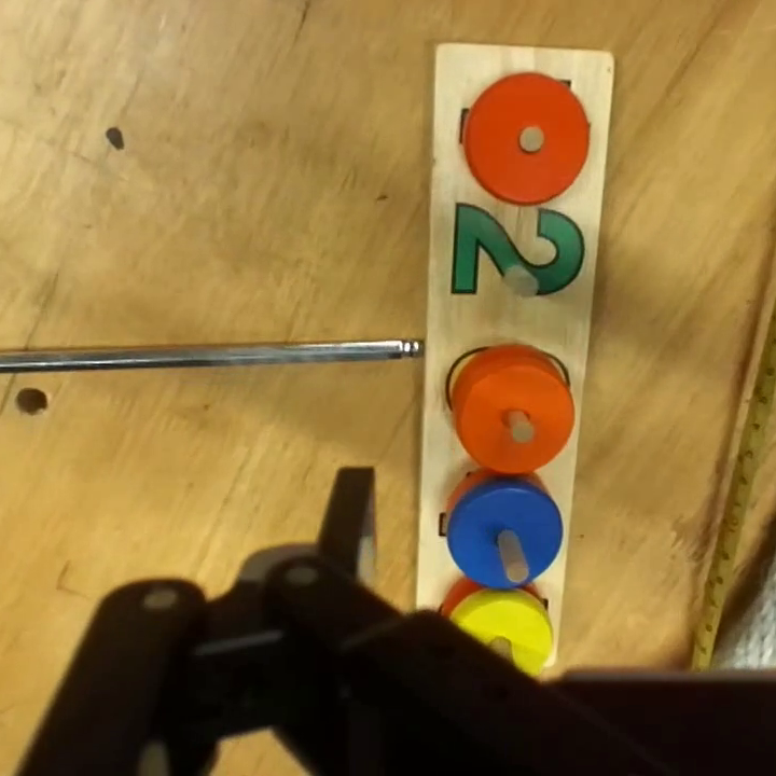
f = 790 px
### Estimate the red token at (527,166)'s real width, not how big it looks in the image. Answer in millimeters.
roughly 37 millimeters

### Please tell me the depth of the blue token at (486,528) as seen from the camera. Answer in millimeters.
roughly 257 millimeters

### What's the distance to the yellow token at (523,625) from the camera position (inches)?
roughly 10.9 inches

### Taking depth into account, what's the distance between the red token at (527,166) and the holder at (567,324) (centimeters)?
roughly 5.4 centimeters

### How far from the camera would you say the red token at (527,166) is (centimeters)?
roughly 22.9 centimeters

